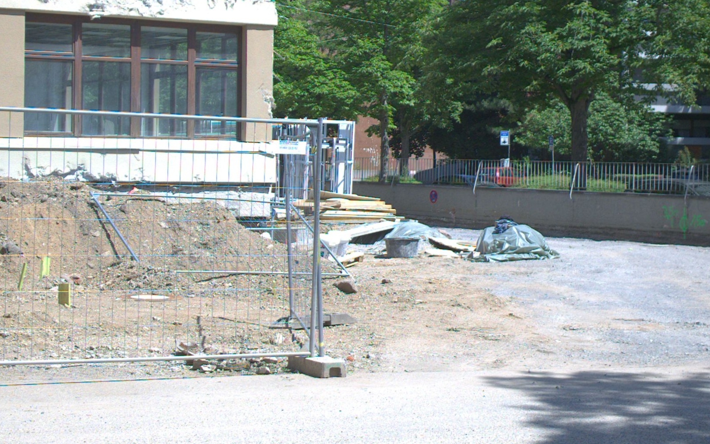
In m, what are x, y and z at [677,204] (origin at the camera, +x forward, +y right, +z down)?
(35.86, 7.65, -0.41)

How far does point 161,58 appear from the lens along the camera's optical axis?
32376 mm

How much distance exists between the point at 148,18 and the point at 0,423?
76.9ft

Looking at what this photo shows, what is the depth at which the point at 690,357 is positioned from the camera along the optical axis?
1396 centimetres

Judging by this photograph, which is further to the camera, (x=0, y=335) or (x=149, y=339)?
(x=149, y=339)

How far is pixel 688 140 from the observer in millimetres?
79007

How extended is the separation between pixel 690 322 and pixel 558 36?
80.6 feet

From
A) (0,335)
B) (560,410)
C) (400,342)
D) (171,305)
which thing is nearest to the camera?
(560,410)

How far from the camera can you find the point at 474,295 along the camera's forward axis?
2037 centimetres

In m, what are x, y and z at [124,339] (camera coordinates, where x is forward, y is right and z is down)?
(13.61, -2.08, 1.05)

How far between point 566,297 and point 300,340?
7.12 metres

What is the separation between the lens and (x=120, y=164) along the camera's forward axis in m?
31.6

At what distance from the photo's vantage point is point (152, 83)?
32235mm

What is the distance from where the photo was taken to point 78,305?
16.3 meters

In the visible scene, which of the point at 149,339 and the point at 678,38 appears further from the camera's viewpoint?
the point at 678,38

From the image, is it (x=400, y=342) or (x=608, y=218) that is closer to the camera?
(x=400, y=342)

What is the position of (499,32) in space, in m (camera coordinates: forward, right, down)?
(43.40, 4.17, -5.42)

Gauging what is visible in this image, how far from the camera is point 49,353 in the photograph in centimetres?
1267

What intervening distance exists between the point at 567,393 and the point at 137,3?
72.6 ft

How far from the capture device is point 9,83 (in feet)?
99.5

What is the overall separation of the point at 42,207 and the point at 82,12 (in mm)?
11965

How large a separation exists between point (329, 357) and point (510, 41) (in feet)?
99.1

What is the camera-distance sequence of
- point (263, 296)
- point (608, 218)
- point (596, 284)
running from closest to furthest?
point (263, 296), point (596, 284), point (608, 218)
